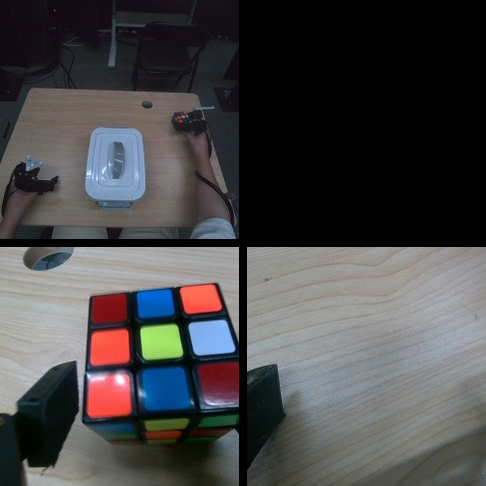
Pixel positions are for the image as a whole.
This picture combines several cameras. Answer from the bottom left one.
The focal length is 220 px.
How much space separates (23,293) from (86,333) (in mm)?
75

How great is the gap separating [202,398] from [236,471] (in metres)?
0.071

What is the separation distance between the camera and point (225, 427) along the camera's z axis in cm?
7.1

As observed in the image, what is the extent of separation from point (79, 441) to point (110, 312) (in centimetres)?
7.9

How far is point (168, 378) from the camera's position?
0.063 meters

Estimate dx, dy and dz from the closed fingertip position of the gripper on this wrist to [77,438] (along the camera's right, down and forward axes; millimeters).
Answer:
(-37, 35, 12)

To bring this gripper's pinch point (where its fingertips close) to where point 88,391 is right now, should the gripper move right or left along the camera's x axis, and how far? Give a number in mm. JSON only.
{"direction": "left", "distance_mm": 23}

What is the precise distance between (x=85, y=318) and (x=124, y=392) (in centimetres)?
11.3

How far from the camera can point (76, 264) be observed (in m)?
0.196

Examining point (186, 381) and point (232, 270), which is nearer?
point (186, 381)

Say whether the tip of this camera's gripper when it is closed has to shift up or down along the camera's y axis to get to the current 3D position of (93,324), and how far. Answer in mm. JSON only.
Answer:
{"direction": "up", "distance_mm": 21}

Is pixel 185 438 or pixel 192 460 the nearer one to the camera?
pixel 185 438

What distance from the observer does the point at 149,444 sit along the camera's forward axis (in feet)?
0.375

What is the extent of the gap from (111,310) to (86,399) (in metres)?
0.034

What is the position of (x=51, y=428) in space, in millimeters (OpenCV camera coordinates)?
(-21, 20, 69)

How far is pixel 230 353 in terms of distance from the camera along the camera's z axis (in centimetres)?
6.5

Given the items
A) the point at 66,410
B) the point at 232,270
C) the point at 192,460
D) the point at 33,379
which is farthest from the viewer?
the point at 232,270

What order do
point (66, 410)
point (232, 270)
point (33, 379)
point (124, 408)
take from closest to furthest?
point (124, 408) < point (66, 410) < point (33, 379) < point (232, 270)

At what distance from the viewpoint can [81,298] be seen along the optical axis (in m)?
0.174

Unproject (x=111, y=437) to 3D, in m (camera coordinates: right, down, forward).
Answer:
(-0.003, 0.027, 0.083)

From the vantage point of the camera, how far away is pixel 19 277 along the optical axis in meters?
0.198

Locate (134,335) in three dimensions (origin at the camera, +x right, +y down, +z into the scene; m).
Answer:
(0.005, -0.010, 0.072)

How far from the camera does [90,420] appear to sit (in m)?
0.061

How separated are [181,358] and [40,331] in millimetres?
129

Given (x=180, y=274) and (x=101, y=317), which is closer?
(x=101, y=317)

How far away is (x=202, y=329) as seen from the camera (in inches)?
2.74

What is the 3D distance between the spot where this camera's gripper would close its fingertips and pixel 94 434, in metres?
0.044
